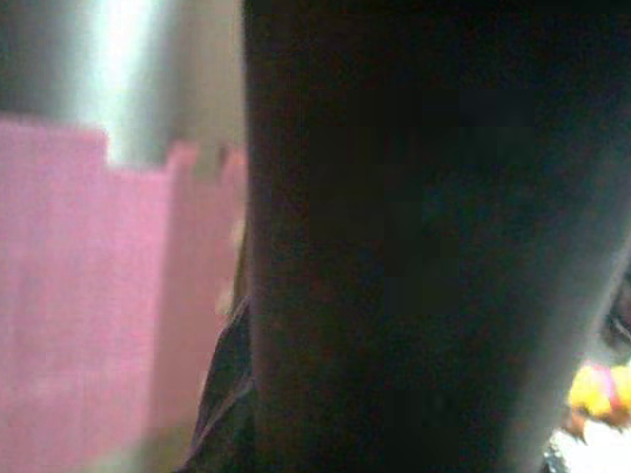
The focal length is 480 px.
Question: In this image, is point (368,401) over 5 cm away from the camera? True or false?
Answer: True

Question: Does point (403,400) sit beyond the 5 cm mark from the camera? True or false?
Answer: True

Question: Tell me how far into the scene point (550,9) sits, measured from the camera. Measure in centimeters.
Answer: Its depth is about 5.1 cm.

Question: distance point (368,401) and point (302,8)
Measure in centimeters.
Answer: About 5.1 cm.

Question: How far does the camera sit from point (323,149) (centimeters)?
Answer: 5.8 cm or so.

Question: Length of the straight line joining point (616,277) and point (368,372) (centimeters)?
Answer: Close to 3.6 cm.

Question: What depth does the camera see point (616,277) at (centimeters)?
Answer: It's about 6.6 cm away.

Question: camera to point (368,372) distance pls
Measure in centimeters.
Answer: Around 6.4 cm.

